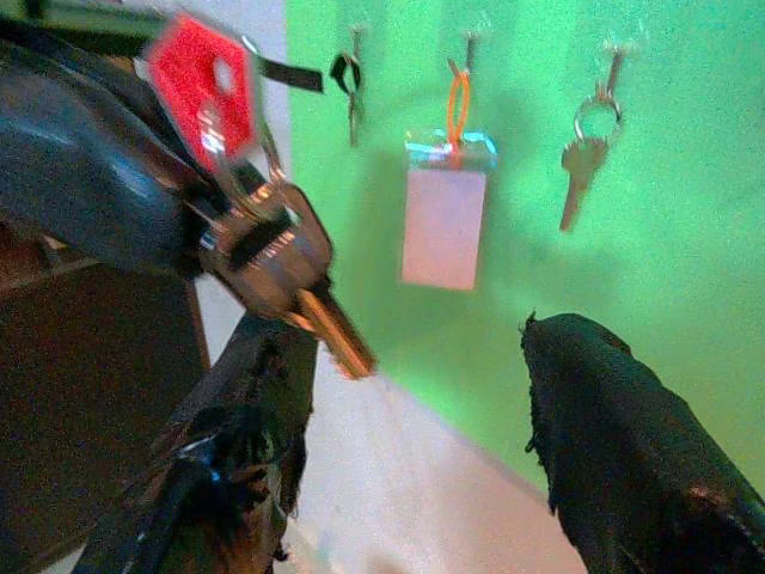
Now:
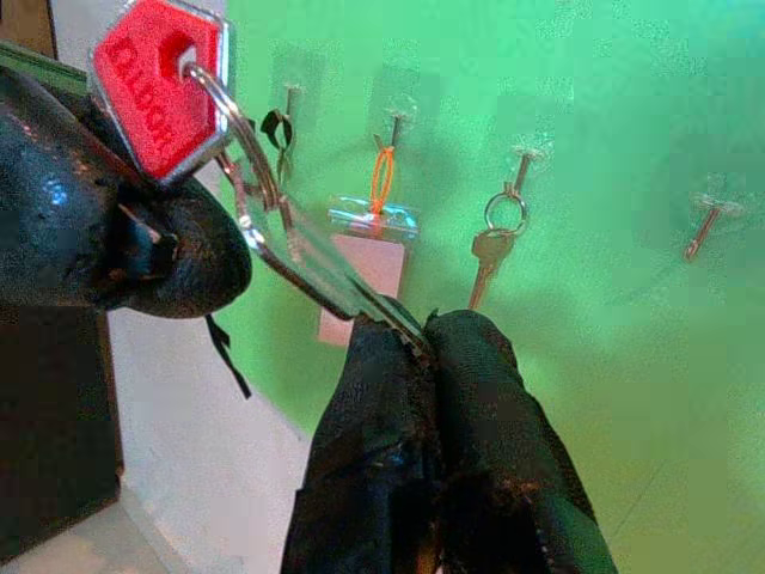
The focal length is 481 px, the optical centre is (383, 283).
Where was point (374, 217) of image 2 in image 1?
[453, 147]
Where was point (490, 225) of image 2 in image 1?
[580, 135]
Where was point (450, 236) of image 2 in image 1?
[535, 155]
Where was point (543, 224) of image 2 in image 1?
[640, 127]
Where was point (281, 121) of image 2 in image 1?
[349, 64]
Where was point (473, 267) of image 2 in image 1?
[564, 184]
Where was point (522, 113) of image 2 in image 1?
[611, 5]
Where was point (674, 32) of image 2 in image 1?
out of view
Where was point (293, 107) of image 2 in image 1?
[360, 48]
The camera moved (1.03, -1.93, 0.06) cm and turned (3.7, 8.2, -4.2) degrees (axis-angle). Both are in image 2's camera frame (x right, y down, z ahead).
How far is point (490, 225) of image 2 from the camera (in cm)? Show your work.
In image 1: (580, 135)
Lens distortion: small
Without the rotation = (580, 135) rotated by (-3.7, -8.2, 4.2) degrees = (510, 186)
Disparity in y = 186 − 225 = -39 px
Pixels from centre = 186 − 283 = -97 px
Depth = (focal length × move down − pixels from centre × move ahead) ÷ disparity = (481 × (-1.93) − (-97) × 0.06) ÷ (-39) = (-928.33 − (-5.82)) ÷ (-39) = -922.51 ÷ (-39) = 23.7 cm
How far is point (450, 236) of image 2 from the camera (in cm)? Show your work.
In image 1: (535, 155)
Lens distortion: small
Without the rotation = (535, 155) rotated by (-3.7, -8.2, 4.2) degrees = (468, 200)
Disparity in y = 200 − 236 = -36 px
Pixels from centre = 200 − 283 = -83 px
Depth = (focal length × move down − pixels from centre × move ahead) ÷ disparity = (481 × (-1.93) − (-83) × 0.06) ÷ (-36) = (-928.33 − (-4.98)) ÷ (-36) = -923.35 ÷ (-36) = 25.6 cm
